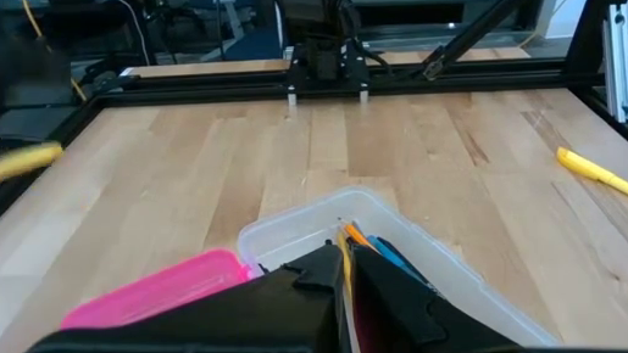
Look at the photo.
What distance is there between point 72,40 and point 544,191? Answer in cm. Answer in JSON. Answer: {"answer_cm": 226.5}
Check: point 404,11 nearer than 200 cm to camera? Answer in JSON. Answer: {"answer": true}
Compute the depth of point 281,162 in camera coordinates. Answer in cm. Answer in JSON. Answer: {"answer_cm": 47.8}
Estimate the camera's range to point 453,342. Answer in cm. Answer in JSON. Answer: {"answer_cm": 5.8}
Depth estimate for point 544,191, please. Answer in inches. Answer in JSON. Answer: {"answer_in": 16.1}
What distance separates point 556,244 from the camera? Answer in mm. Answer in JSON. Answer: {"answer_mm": 350}
